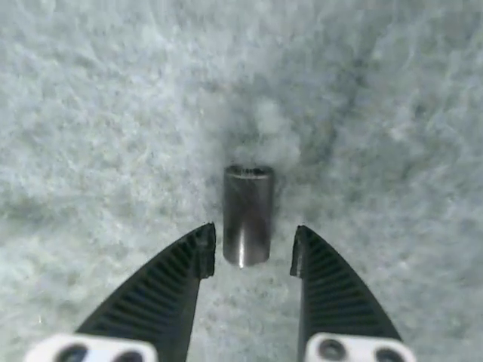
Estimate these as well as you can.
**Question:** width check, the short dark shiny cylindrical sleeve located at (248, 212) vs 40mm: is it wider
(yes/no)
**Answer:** no

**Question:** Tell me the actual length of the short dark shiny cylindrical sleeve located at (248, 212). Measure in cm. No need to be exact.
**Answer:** 4cm, roughly.

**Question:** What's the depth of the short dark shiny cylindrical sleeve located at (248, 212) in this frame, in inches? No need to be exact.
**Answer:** Roughly 5in.

